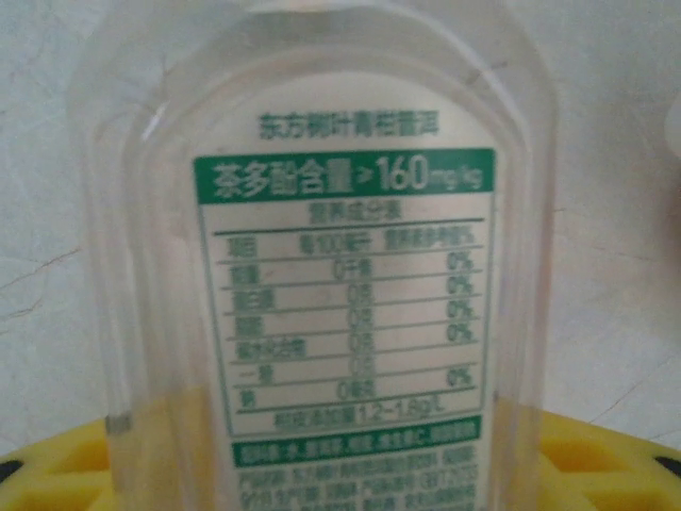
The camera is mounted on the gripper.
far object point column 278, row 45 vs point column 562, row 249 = Point column 562, row 249.
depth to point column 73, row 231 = 88 millimeters.
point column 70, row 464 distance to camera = 64 millimeters.
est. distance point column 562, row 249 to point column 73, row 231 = 124 millimeters.
